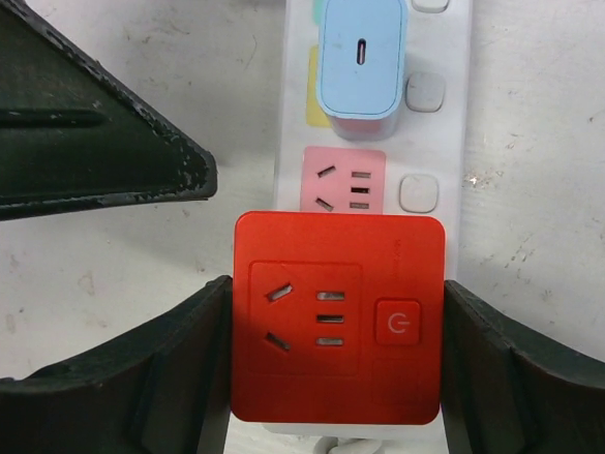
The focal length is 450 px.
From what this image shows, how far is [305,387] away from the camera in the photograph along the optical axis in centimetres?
12.3

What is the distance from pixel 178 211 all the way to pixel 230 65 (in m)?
0.083

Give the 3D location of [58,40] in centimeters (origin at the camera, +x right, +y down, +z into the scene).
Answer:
(-6.0, -4.6, 11.6)

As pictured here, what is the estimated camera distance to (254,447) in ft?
0.770

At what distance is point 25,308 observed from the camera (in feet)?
0.925

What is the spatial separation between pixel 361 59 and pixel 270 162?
0.103 m

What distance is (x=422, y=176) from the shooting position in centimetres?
18.0

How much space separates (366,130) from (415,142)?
0.101ft

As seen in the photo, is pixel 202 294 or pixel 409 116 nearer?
pixel 202 294

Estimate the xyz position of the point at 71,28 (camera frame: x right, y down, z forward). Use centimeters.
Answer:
(-13.5, -11.7, 27.7)

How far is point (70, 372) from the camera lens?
2.94 inches

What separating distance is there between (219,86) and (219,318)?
161mm

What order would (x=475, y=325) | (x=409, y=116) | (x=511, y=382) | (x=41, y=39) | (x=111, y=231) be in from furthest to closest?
1. (x=111, y=231)
2. (x=409, y=116)
3. (x=41, y=39)
4. (x=475, y=325)
5. (x=511, y=382)

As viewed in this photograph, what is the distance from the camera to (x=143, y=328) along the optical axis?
101 millimetres

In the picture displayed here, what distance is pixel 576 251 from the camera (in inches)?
7.48

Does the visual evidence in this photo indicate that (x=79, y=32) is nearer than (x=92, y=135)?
No

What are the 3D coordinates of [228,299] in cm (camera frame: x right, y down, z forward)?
(-2.1, 2.0, 12.8)

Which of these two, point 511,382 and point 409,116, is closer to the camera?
point 511,382

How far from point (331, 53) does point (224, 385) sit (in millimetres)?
104

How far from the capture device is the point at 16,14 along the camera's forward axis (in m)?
0.112

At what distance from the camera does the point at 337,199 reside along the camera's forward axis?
0.183 m

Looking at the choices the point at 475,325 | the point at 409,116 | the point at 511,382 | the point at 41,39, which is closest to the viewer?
the point at 511,382

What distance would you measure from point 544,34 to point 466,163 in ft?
0.225
